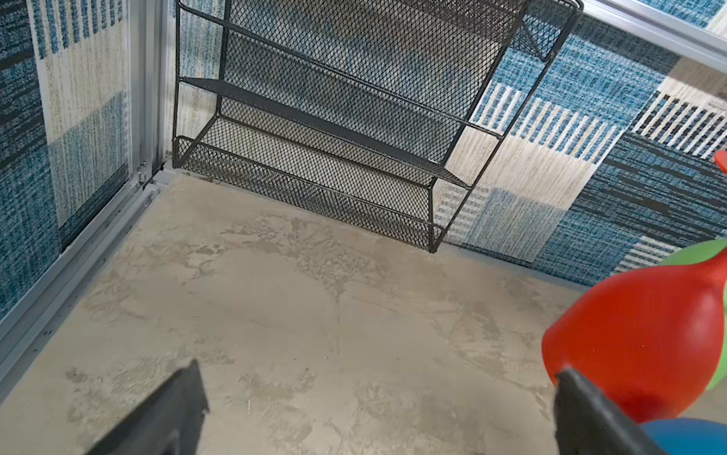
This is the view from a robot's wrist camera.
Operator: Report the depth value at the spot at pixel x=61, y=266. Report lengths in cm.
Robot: 46.7 cm
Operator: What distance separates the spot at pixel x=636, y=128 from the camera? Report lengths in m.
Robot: 0.527 m
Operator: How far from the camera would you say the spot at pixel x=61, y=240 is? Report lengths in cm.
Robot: 48.3 cm
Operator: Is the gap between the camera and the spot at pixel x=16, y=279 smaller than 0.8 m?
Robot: yes
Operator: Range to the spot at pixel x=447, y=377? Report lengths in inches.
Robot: 18.8 in
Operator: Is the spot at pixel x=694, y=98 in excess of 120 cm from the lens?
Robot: no
